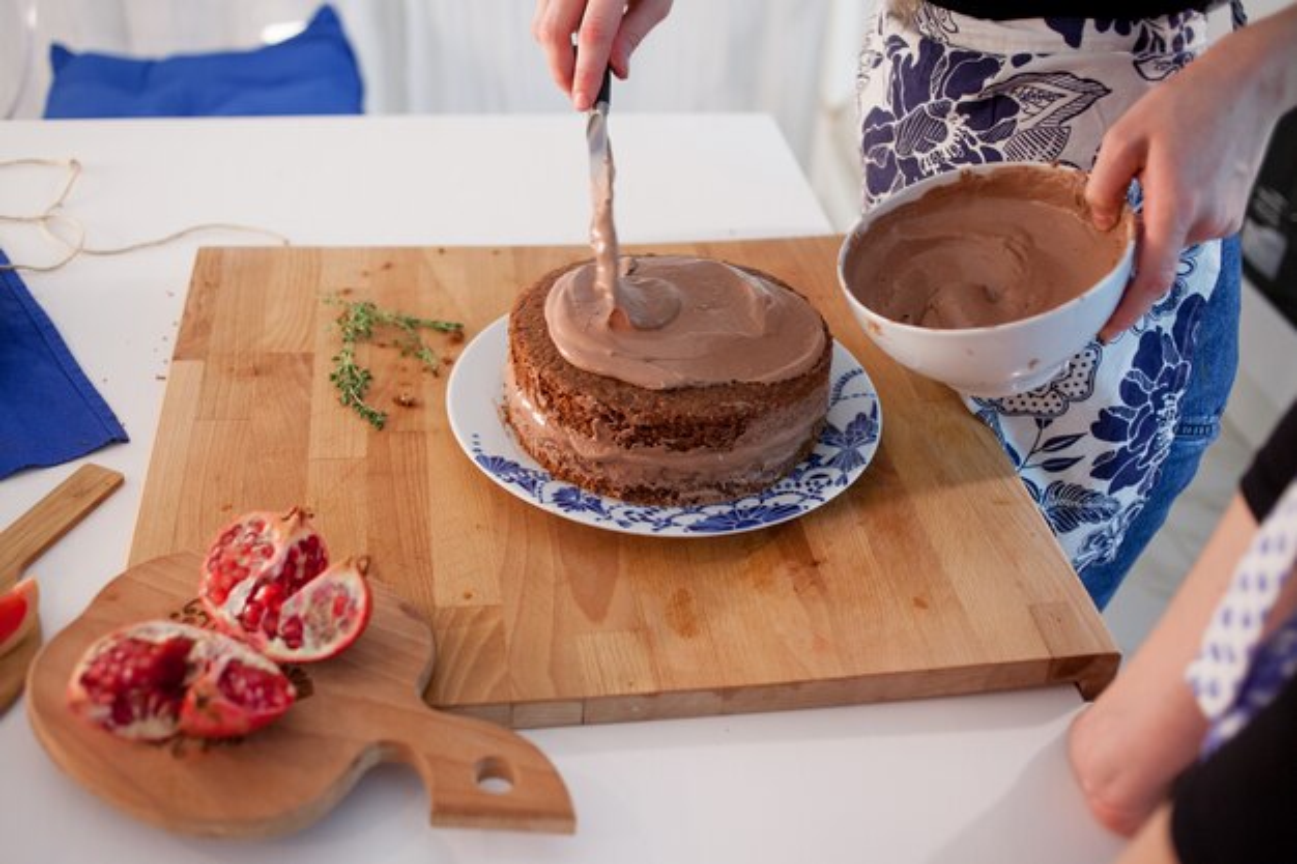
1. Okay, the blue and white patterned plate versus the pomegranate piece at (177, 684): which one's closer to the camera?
The pomegranate piece is closer to the camera.
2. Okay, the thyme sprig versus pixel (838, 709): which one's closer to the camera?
Pixel (838, 709) is closer to the camera.
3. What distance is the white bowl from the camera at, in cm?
That's 107.3 cm.
